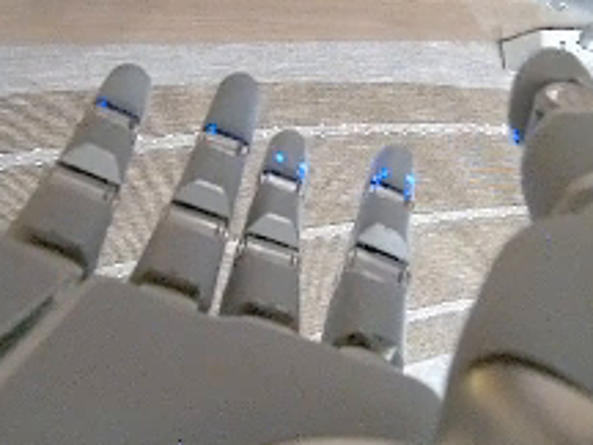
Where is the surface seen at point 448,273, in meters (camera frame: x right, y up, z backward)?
(0.192, -0.056, -0.766)

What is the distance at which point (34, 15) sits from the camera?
467 mm

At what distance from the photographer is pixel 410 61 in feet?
2.445

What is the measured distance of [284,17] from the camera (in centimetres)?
58.4

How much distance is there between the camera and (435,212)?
29.78 inches

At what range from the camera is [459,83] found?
2.575ft

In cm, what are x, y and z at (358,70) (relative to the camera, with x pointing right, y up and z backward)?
(7.4, 16.8, -70.5)

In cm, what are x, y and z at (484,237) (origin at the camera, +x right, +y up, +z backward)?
(24.8, -1.6, -79.7)

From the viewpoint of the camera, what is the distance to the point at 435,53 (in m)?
0.764

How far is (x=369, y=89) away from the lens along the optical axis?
713mm

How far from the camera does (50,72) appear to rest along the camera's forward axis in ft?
1.765

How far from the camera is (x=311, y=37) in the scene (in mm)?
656
